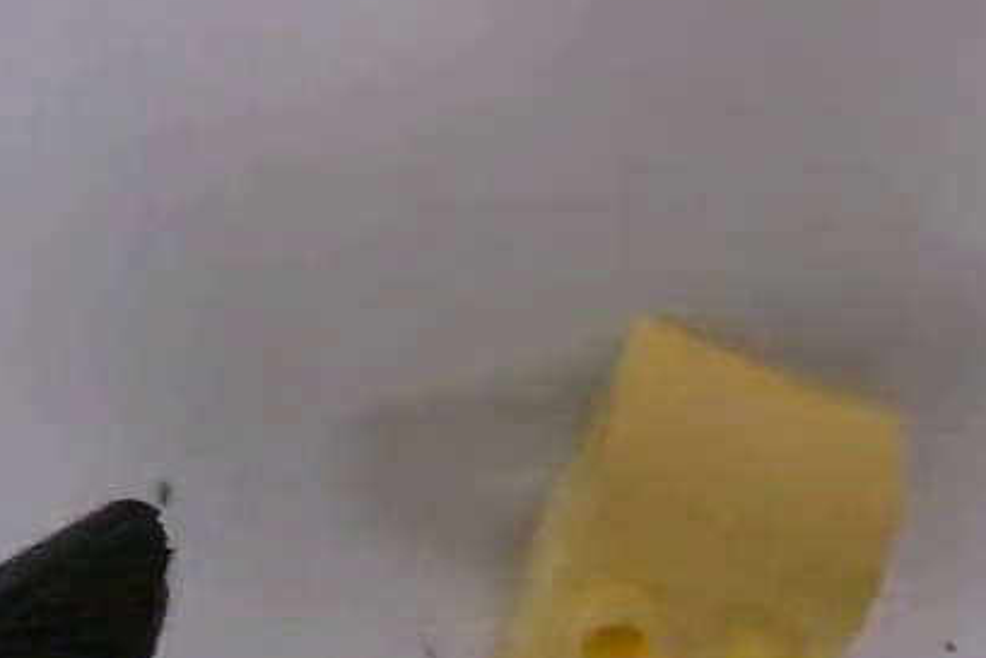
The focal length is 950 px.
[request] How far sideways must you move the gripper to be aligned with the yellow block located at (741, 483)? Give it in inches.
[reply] 0.5in to the right.
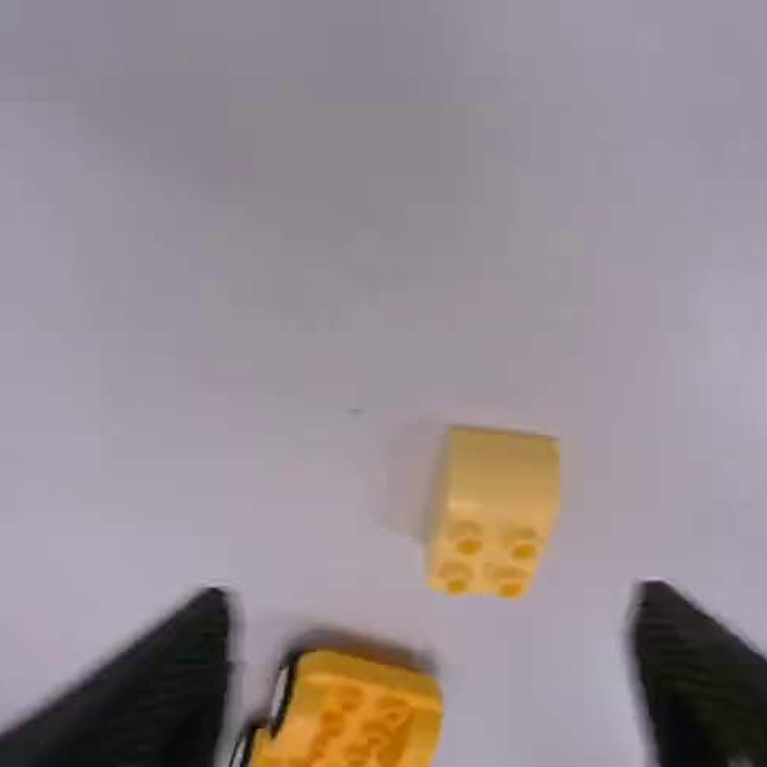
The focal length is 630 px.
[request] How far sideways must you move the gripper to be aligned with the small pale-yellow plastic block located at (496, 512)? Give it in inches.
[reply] 0.6in to the right.
